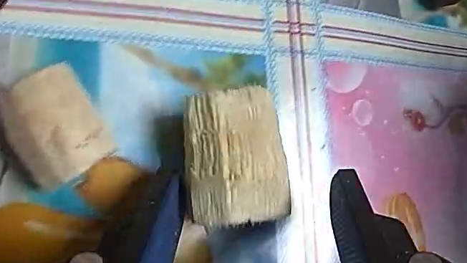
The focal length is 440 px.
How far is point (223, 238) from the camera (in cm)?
12.6
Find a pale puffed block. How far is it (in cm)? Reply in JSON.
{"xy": [239, 158], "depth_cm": 10.2}
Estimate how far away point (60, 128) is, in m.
0.096
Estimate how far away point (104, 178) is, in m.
0.117
